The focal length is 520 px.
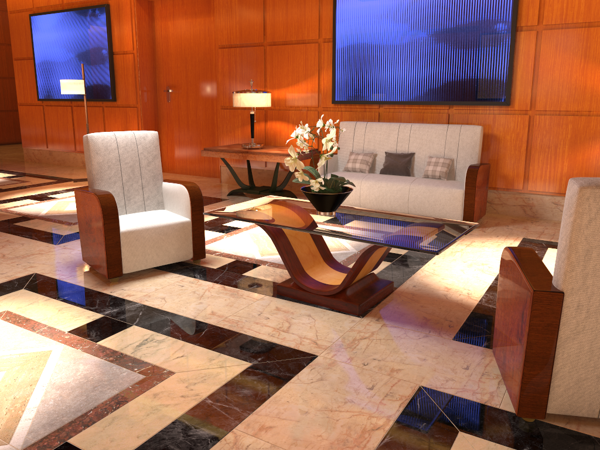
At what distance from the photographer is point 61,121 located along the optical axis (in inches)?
354

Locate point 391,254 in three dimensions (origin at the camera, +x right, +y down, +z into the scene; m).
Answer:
(0.72, 0.40, 4.10)

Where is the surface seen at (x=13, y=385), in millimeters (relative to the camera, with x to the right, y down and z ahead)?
(-1239, 784, 2248)

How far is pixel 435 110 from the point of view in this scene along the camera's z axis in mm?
5637

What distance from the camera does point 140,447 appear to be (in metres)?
1.85

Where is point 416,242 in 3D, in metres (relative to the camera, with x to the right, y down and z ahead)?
(0.60, 0.20, 2.66)

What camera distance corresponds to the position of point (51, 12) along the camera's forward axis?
8550 millimetres

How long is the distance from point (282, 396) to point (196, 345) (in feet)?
2.10

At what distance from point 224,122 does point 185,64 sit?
1369 millimetres

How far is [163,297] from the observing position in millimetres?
3228

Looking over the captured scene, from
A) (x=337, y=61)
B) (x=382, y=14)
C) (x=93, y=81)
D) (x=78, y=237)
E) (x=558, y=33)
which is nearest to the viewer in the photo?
(x=78, y=237)

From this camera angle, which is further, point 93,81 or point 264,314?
point 93,81

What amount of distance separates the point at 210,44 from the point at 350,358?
6079 millimetres

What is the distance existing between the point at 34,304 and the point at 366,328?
1971 mm

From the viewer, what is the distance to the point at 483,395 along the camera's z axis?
217 cm

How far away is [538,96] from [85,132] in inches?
274

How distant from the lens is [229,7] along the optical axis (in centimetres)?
677

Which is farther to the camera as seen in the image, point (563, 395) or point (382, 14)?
point (382, 14)

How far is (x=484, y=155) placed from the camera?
5.43 metres

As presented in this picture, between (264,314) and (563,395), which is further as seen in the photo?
(264,314)

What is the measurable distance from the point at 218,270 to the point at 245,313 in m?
0.79

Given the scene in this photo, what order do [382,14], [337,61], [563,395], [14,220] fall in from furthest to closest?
[337,61] > [382,14] > [14,220] > [563,395]

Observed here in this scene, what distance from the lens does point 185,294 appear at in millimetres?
3273
